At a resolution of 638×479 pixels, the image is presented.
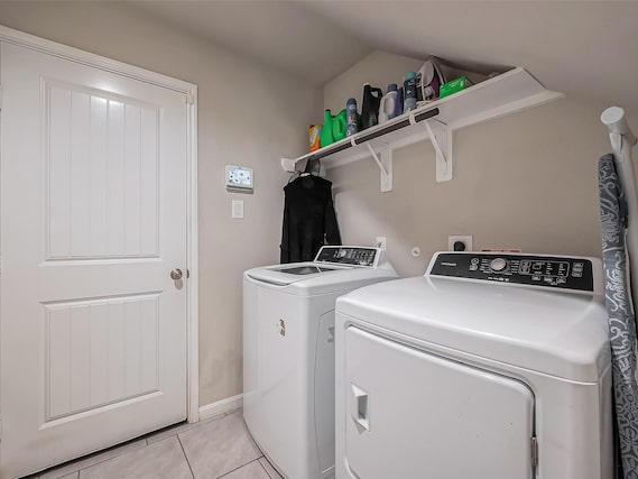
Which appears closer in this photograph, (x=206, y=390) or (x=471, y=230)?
(x=471, y=230)

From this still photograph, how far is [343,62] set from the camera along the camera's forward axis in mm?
2148

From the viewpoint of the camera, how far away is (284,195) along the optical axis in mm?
2239

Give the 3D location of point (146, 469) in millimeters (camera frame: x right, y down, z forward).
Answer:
(-883, 1172, 1387)

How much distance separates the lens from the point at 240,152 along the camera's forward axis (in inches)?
79.5

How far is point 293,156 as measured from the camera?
2.31m

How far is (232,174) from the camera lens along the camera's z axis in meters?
1.95

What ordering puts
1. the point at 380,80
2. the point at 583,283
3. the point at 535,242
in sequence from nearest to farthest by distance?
the point at 583,283 → the point at 535,242 → the point at 380,80

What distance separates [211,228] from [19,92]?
3.71 feet

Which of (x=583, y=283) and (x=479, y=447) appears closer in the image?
(x=479, y=447)

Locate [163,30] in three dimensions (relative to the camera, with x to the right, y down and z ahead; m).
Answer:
(-0.99, -1.32, 1.73)

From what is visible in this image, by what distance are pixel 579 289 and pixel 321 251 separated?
138 centimetres

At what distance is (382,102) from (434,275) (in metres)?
1.06

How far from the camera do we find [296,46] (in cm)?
196

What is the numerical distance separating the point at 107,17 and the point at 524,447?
253 centimetres

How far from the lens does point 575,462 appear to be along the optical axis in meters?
0.52

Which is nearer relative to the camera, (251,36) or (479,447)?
(479,447)

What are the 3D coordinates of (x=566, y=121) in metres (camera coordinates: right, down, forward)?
(1.01, -0.48, 1.19)

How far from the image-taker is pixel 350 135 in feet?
5.97

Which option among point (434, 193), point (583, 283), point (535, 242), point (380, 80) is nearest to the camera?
point (583, 283)

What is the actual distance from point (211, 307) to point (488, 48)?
198cm

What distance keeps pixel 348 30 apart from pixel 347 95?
0.51 m

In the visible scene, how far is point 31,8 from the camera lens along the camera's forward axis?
4.38 feet
